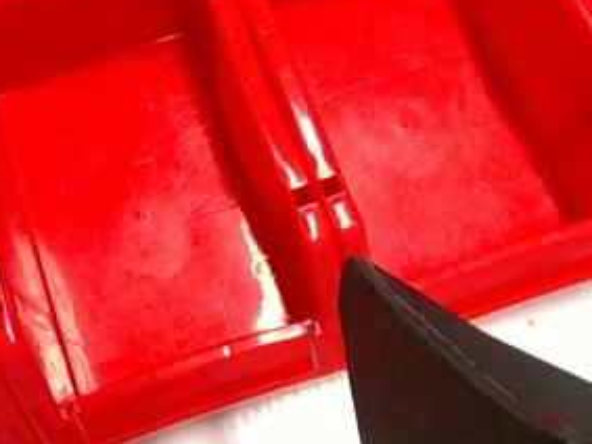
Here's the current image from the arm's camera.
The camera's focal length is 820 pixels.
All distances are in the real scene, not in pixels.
Measured point to point, the spot at pixel (36, 246) and the spot at pixel (375, 34) are 18 cm apart.
Depth comparison of the spot at pixel (375, 34) and the spot at pixel (310, 304): the farther is the spot at pixel (375, 34).
The camera depth at the spot at pixel (80, 139) is 36 cm.
Taking depth into account, the spot at pixel (38, 235) and the spot at pixel (310, 304) are 13 cm apart.
The estimated depth of the spot at pixel (38, 235) from the camera is 35 cm.
The difference in camera distance, the spot at pixel (63, 13) minus the spot at pixel (473, 367), is 22 cm.
A straight line from the spot at pixel (473, 367) to the spot at pixel (63, 13) would be 27 cm long.
Relative to the camera, the spot at pixel (36, 246) sits at a depth of 35 cm.
